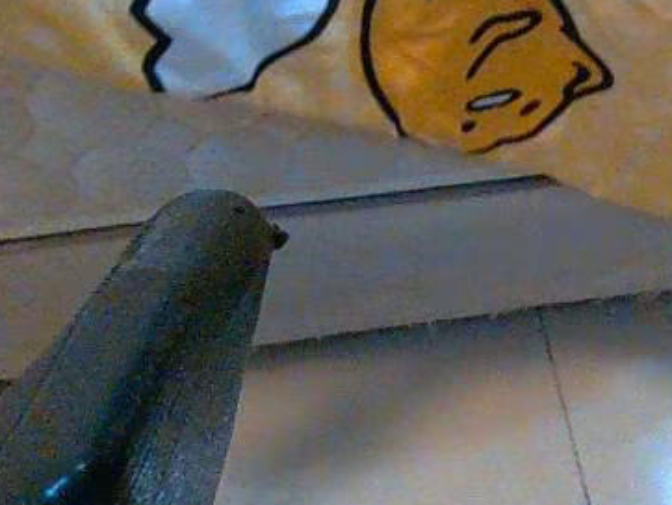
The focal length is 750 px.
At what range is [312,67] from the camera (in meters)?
0.360

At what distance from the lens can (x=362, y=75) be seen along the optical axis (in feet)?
1.200

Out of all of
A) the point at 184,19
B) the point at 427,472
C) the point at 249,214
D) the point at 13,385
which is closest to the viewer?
the point at 13,385

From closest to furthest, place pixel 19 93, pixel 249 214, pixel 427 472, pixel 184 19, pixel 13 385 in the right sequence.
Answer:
pixel 13 385 < pixel 249 214 < pixel 184 19 < pixel 19 93 < pixel 427 472

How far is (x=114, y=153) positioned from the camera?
44.0 cm

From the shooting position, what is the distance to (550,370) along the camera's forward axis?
709mm

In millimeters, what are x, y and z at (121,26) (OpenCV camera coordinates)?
(-95, -100, 337)

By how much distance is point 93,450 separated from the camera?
61 mm

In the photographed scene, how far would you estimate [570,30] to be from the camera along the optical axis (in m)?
0.339

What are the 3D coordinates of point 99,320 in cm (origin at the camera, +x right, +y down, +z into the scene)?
(-2.1, 0.6, 7.3)

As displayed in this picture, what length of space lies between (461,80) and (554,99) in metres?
0.055

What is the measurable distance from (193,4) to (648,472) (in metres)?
0.565

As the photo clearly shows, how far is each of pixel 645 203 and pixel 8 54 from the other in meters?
0.365

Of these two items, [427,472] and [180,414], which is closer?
[180,414]

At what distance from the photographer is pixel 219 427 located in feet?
0.284

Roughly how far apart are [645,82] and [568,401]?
16.03 inches

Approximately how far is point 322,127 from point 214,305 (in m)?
0.360

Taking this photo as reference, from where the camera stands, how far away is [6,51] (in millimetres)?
362

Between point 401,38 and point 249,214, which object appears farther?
point 401,38

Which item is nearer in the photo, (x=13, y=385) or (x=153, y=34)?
(x=13, y=385)

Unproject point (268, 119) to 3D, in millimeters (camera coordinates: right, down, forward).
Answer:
(-38, -74, 422)

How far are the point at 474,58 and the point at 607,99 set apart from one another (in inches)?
3.17

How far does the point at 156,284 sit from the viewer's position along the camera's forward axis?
0.077 m
